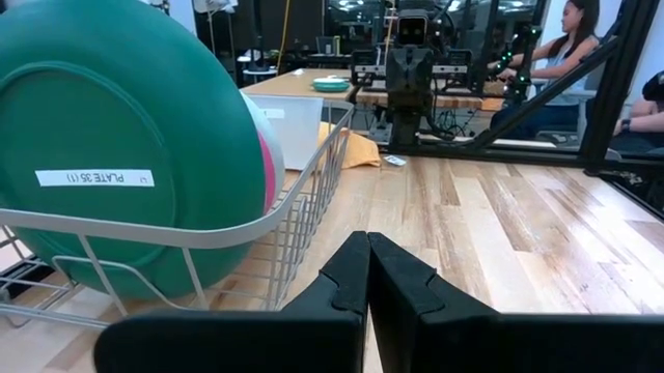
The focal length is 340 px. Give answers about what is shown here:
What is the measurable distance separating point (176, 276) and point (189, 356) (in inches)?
8.03

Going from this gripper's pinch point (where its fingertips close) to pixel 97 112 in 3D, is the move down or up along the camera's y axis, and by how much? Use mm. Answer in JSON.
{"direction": "up", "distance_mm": 65}

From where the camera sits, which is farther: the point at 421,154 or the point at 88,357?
the point at 421,154

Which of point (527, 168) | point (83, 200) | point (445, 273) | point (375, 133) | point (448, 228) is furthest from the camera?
point (375, 133)

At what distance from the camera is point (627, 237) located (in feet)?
1.253

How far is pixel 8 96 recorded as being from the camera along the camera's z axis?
0.200m

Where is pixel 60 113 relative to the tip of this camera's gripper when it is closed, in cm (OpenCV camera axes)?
(-17.7, -6.5, 9.2)

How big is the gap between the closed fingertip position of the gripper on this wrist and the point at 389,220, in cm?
29.5

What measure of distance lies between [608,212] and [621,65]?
0.794ft

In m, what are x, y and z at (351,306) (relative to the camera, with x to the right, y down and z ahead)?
(0.003, 0.021, 0.061)

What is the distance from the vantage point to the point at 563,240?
37.3cm

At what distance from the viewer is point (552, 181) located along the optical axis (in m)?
0.509

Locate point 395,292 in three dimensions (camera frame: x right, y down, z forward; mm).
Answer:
(12, 21, 69)

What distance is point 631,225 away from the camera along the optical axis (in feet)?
1.329

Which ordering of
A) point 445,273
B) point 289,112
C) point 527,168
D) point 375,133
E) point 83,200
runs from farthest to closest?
1. point 375,133
2. point 527,168
3. point 289,112
4. point 445,273
5. point 83,200

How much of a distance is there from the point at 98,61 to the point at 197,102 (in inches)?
2.28

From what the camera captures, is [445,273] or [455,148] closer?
[445,273]

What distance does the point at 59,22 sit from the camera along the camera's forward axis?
0.188 meters

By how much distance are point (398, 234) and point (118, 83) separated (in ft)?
0.950

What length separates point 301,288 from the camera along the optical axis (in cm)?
29.9

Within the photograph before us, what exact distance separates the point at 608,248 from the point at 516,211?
9.9cm

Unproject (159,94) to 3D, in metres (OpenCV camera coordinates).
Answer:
(-0.100, -0.054, 0.189)

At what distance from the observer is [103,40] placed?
0.188 meters

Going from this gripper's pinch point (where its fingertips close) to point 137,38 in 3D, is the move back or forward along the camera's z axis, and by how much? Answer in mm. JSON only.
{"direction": "forward", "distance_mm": 82}

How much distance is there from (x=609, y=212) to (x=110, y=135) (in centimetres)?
54.7

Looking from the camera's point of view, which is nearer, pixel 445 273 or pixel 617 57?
pixel 445 273

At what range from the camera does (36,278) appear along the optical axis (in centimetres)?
30.2
